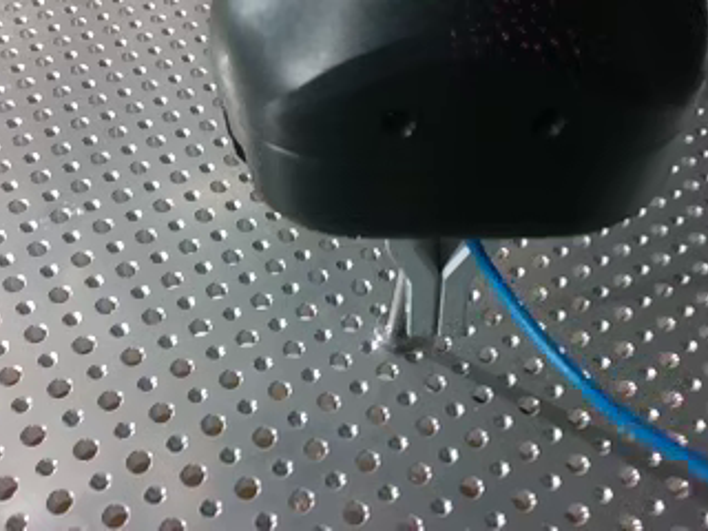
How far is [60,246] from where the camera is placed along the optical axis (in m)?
0.30

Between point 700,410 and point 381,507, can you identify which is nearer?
point 381,507

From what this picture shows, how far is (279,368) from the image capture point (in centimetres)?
27.4

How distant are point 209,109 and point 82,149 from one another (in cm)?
6.7

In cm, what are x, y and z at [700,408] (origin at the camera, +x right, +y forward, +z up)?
(14.7, 27.8, -6.0)

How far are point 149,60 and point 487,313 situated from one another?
23.8 centimetres

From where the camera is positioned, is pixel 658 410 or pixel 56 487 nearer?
pixel 56 487

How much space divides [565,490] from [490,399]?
4.5 cm

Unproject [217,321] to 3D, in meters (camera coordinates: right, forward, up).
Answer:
(-0.057, 0.286, -0.024)

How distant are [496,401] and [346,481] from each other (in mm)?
71

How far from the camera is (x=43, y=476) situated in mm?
241

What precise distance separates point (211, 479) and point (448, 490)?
87 millimetres

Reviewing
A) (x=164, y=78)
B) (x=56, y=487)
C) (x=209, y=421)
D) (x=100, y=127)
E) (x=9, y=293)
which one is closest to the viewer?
(x=56, y=487)

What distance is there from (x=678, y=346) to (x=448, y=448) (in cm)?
12.1

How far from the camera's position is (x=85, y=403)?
25.9 cm

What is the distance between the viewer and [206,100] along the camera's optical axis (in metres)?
0.37

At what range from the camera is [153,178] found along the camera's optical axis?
0.33 meters

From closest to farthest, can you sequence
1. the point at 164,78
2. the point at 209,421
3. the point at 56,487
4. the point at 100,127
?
the point at 56,487
the point at 209,421
the point at 100,127
the point at 164,78

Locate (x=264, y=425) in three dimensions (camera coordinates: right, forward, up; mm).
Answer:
(-34, 259, -62)

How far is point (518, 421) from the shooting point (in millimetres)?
267

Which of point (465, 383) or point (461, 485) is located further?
point (465, 383)

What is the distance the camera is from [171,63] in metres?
0.39

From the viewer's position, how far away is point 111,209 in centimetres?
32.0
